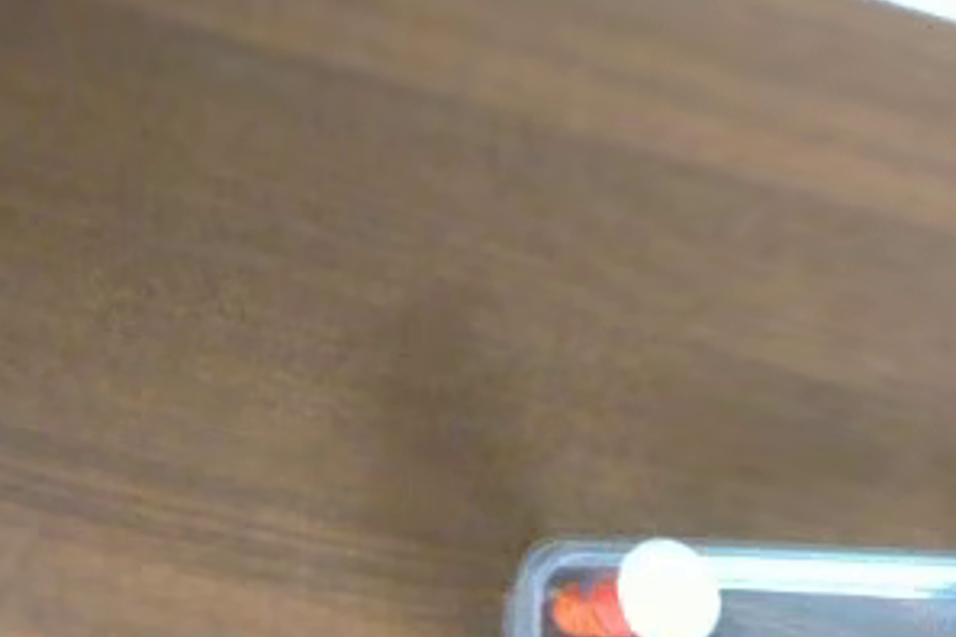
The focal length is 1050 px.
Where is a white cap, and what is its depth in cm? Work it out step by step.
Position in the image: (667, 590)
Edges: (619, 595), (719, 595)
Size in the image = 719 - 619 = 100 px
True size ≈ 3.7 cm
Depth = focal length · true size / size in the image = 1050 · 3.7 / 100 = 38.9 cm
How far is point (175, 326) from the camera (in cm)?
52.4
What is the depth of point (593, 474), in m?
0.530
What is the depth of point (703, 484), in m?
0.536
